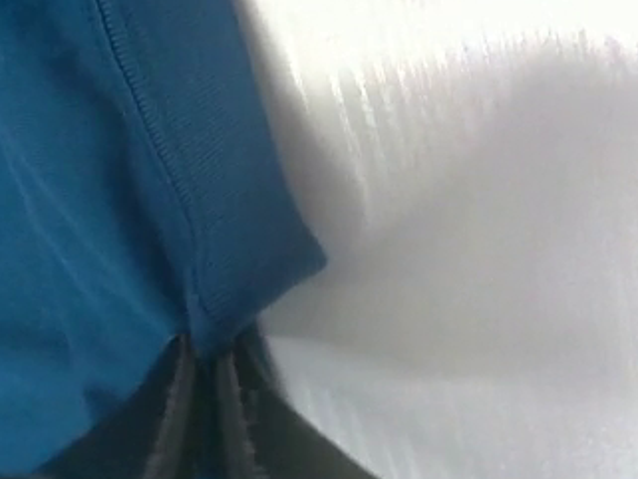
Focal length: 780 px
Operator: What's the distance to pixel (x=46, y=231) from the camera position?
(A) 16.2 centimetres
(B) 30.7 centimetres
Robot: A
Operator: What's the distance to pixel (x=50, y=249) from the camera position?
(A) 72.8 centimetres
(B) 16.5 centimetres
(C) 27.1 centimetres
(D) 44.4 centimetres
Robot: B
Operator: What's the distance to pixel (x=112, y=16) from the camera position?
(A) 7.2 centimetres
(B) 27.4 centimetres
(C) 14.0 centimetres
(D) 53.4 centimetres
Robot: C
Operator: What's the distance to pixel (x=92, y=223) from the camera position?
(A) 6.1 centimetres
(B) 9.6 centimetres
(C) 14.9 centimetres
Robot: C
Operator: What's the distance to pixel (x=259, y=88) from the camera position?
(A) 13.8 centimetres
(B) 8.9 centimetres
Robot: A
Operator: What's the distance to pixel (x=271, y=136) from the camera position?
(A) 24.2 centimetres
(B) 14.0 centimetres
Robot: B
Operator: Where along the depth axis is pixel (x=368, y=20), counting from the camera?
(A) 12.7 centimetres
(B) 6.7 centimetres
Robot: A
